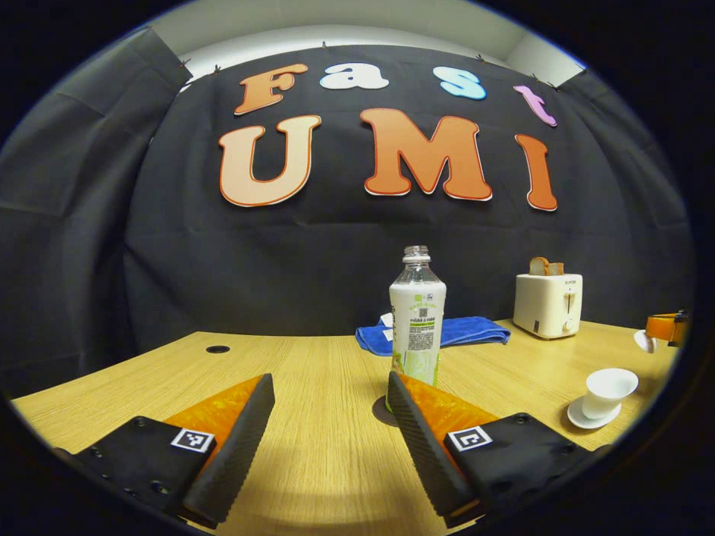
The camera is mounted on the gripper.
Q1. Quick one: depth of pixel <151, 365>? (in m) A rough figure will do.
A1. roughly 0.31 metres

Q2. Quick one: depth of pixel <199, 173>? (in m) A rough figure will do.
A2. roughly 0.58 metres

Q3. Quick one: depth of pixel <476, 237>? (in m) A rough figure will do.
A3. roughly 0.64 metres

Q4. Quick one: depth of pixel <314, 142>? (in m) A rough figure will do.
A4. roughly 0.59 metres

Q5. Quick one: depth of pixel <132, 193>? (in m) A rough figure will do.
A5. roughly 0.50 metres

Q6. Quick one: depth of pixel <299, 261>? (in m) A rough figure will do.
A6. roughly 0.62 metres

